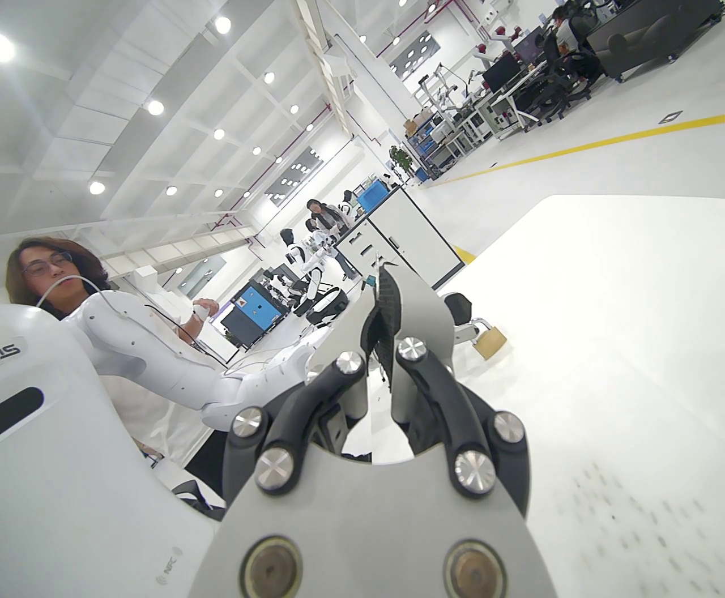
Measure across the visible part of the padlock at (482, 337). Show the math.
Actual span ≈ 4.1 cm
Edges: (474, 345), (494, 327)
Apparent span = √((494 - 474)² + (345 - 327)²) = 27 px
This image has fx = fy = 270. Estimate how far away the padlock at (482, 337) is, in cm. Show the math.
Distance = focal length · actual span / apparent span = 270 · 4.1 / 27 = 41.0 cm
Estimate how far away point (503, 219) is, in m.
2.512
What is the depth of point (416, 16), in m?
5.631
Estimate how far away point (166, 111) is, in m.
3.142
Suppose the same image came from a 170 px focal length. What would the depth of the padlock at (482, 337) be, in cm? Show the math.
Distance = focal length · actual span / apparent span = 170 · 4.1 / 27 = 25.8 cm
